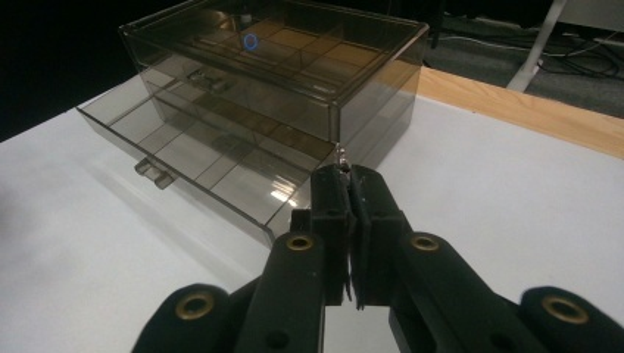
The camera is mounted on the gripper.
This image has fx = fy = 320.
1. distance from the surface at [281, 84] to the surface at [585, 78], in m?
1.71
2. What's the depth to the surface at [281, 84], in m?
0.20
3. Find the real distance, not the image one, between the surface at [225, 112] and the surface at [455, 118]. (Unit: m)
0.23
